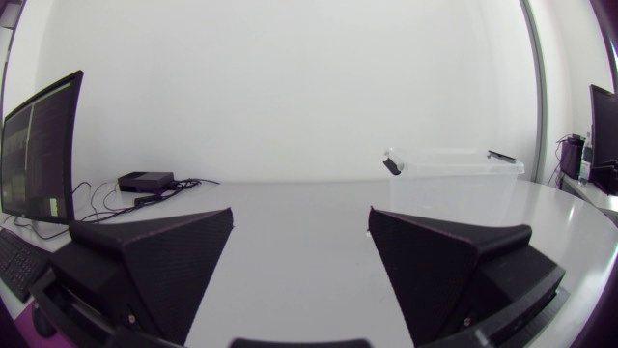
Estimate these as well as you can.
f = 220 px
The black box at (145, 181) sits 26 inches from the camera.
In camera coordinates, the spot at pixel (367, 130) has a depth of 31 inches.
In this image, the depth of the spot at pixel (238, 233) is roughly 18 inches.
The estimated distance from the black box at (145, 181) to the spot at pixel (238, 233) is 19 inches.
